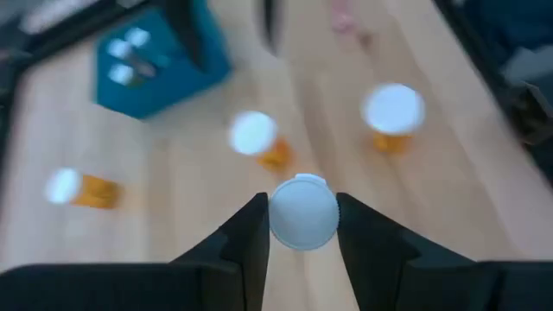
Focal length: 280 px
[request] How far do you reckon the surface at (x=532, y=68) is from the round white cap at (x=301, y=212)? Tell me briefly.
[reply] I get 30.9 cm.
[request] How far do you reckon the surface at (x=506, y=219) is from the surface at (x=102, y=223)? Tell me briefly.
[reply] I get 46.4 cm.
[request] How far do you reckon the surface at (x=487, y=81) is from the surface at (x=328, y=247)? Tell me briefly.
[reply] I get 23.3 cm.
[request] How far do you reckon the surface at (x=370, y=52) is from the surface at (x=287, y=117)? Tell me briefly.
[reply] I get 12.7 cm.
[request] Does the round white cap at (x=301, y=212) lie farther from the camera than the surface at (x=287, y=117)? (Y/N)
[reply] N
